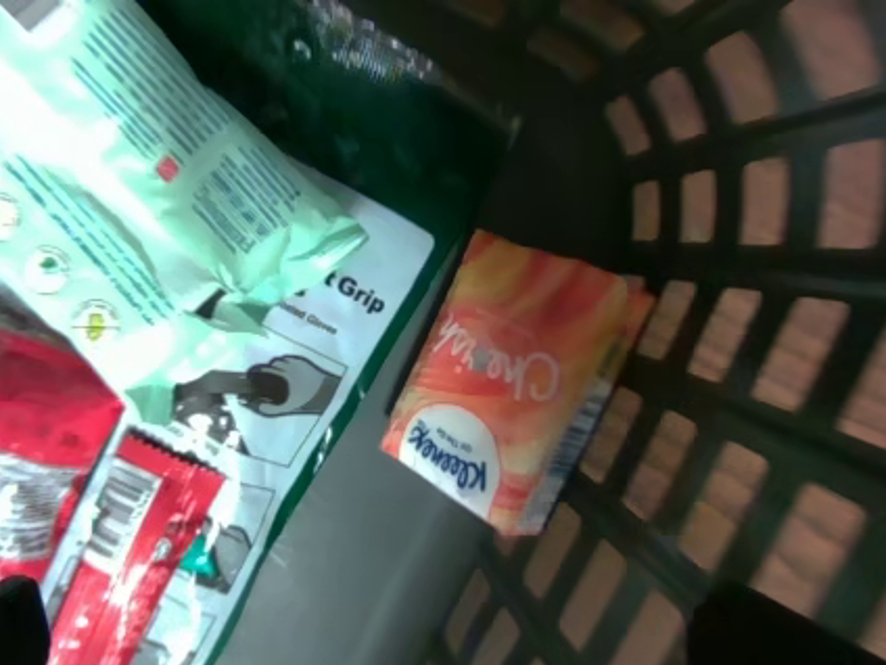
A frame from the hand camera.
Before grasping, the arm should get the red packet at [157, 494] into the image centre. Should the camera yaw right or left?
Left.
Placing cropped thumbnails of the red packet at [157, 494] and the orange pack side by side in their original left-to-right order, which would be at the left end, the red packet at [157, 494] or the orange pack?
The red packet.
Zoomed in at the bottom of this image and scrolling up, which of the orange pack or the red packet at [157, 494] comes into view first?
The red packet.
